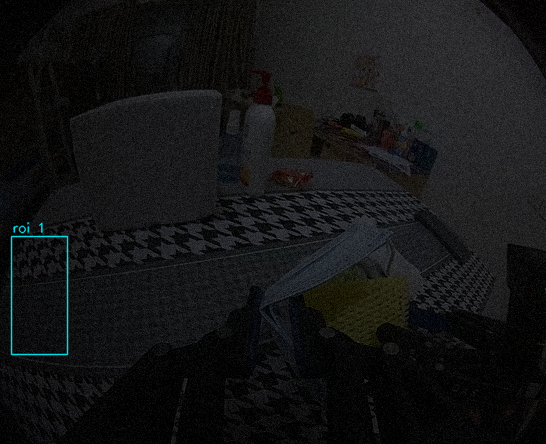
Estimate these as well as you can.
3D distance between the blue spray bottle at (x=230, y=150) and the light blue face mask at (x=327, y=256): 27.8 cm
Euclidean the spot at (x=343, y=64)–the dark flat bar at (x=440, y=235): 169.5 cm
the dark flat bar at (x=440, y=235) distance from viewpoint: 34.1 cm
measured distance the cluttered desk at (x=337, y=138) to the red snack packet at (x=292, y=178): 69.1 cm
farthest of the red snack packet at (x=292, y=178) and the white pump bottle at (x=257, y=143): the red snack packet
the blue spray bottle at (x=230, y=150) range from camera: 32.7 cm
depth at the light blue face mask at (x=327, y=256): 12.5 cm
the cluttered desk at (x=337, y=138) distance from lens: 89.2 cm
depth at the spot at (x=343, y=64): 122.8 cm
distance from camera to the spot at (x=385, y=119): 102.5 cm
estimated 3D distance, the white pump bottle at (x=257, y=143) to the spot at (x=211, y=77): 355.9 cm
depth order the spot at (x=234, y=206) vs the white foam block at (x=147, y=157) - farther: the spot at (x=234, y=206)
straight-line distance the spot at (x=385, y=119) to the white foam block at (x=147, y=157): 135.1 cm
